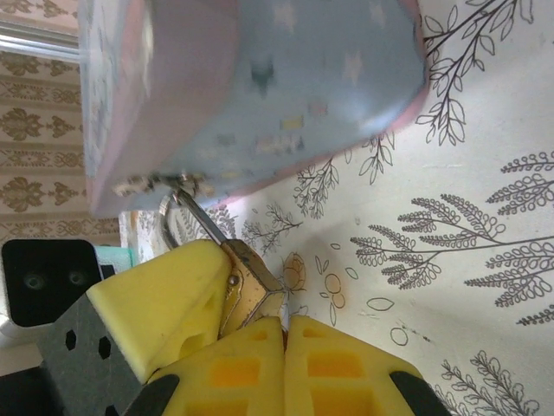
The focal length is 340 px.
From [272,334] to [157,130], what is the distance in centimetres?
5.5

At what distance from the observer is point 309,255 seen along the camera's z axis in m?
0.142

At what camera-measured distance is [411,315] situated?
0.331 feet

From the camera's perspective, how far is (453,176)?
88 millimetres

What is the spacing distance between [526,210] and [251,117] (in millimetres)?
66

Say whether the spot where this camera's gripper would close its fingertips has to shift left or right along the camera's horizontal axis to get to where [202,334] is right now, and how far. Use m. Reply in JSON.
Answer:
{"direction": "left", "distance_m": 0.023}

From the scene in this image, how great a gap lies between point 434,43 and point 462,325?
2.98 inches

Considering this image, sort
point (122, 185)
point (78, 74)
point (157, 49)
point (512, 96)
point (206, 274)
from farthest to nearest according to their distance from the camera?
point (78, 74) > point (122, 185) > point (206, 274) > point (512, 96) > point (157, 49)

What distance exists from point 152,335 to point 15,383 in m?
0.068

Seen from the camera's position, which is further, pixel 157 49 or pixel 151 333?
pixel 151 333

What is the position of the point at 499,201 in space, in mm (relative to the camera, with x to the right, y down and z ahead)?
(52, -1, 79)

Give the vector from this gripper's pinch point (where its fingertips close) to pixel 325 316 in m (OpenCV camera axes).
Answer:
(0.017, 0.008, 0.042)

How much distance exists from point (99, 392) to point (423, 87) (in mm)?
121

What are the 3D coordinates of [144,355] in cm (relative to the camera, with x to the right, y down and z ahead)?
(-3.3, 3.7, 8.3)

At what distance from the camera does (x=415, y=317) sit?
0.327 ft

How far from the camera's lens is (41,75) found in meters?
0.691

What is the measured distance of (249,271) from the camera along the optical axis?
0.337ft

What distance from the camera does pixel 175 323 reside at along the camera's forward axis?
89 millimetres

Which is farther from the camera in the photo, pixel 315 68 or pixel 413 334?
pixel 413 334

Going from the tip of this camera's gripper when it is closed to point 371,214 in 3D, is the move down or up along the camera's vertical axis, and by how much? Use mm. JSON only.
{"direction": "up", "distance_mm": 33}

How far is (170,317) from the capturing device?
9.0 cm

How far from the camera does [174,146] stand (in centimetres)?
9.0

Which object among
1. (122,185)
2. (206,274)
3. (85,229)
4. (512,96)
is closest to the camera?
(512,96)

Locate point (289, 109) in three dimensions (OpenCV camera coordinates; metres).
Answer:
(0.002, -0.023, 0.081)

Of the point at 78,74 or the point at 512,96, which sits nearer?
the point at 512,96

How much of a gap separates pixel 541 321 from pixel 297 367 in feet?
0.179

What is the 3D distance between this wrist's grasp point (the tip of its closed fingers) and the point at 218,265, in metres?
0.028
